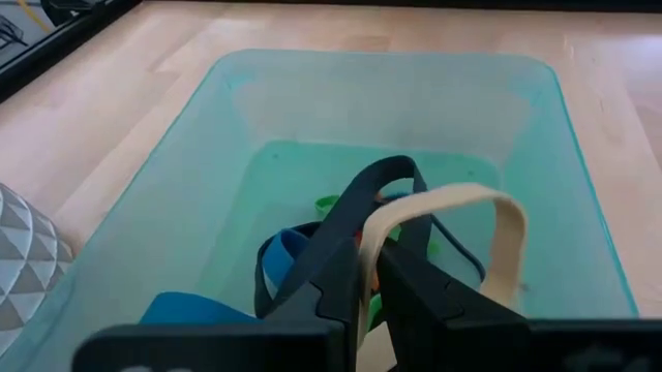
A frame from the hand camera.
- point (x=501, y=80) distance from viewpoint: 188 millimeters
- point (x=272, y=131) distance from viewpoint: 239 millimeters
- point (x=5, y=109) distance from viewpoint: 298 millimeters
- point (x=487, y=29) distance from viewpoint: 325 millimeters
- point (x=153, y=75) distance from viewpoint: 315 millimeters
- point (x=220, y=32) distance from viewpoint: 362 millimeters
